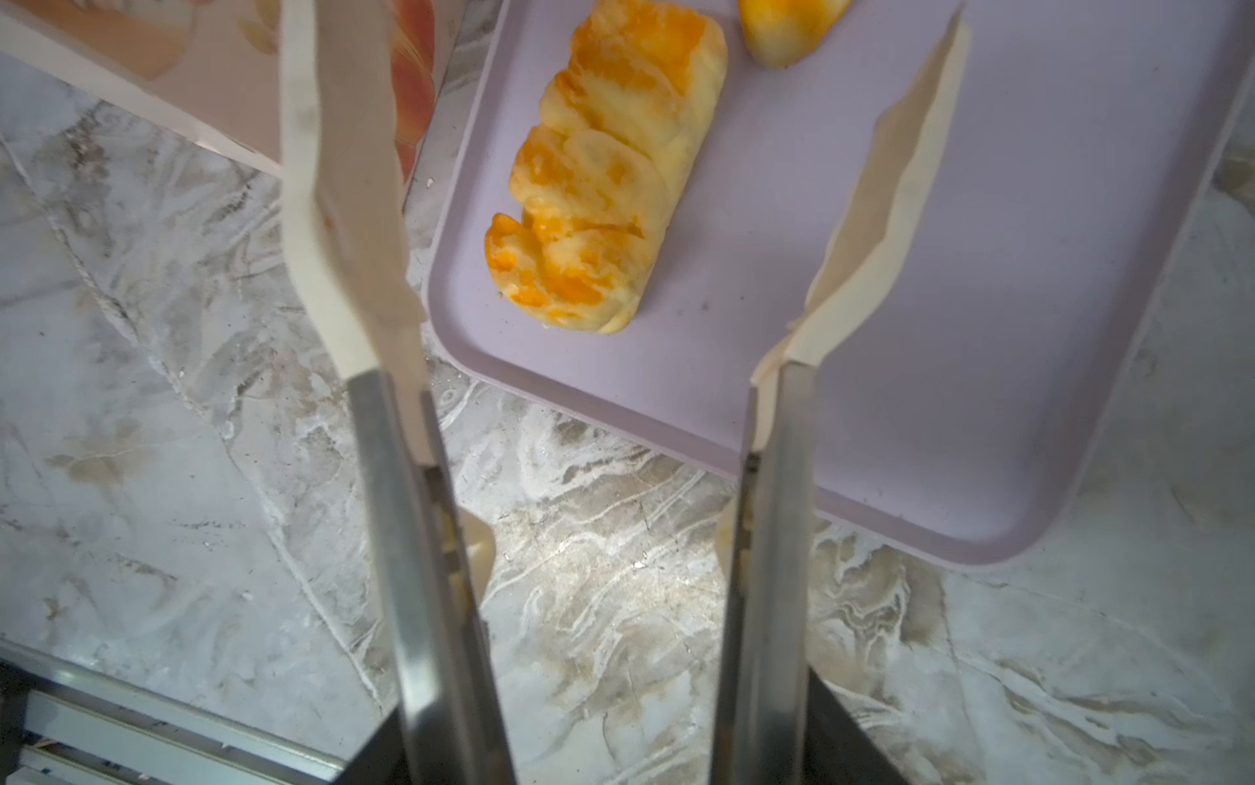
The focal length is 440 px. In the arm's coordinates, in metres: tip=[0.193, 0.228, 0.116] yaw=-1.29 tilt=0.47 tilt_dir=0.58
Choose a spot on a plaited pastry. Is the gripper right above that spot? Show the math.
Plaited pastry: pixel (606, 178)
Spot straight below the gripper: (647, 506)
Error right in the image ≈ -0.009 m
Error up in the image ≈ 0.115 m
Image right, in the arm's axes = (cos(yaw), sin(yaw)) = (cos(-1.29), sin(-1.29)) = (0.277, -0.961)
Image up, in the arm's axes = (-sin(yaw), cos(yaw)) = (0.961, 0.277)
Move = error right · image right + error up · image up = -0.009 · (0.277, -0.961) + 0.115 · (0.961, 0.277) = (0.108, 0.041) m
Goal = tip + move = (0.193, 0.228) + (0.108, 0.041) = (0.301, 0.269) m
Length of the move = √(0.108² + 0.041²) = 0.116 m
Lined up (within 0.02 m)? 0.116 ≥ 0.02, so no
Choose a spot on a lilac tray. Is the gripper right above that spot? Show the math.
Lilac tray: pixel (884, 443)
Spot straight below the gripper: (647, 506)
Error right in the image ≈ 0.098 m
Error up in the image ≈ 0.029 m
Image right, in the arm's axes = (cos(yaw), sin(yaw)) = (cos(-1.29), sin(-1.29)) = (0.277, -0.961)
Image up, in the arm's axes = (-sin(yaw), cos(yaw)) = (0.961, 0.277)
Move = error right · image right + error up · image up = 0.098 · (0.277, -0.961) + 0.029 · (0.961, 0.277) = (0.055, -0.086) m
Goal = tip + move = (0.193, 0.228) + (0.055, -0.086) = (0.248, 0.142) m
Length of the move = √(0.055² + (-0.086)²) = 0.102 m
Lined up (within 0.02 m)? 0.102 ≥ 0.02, so no
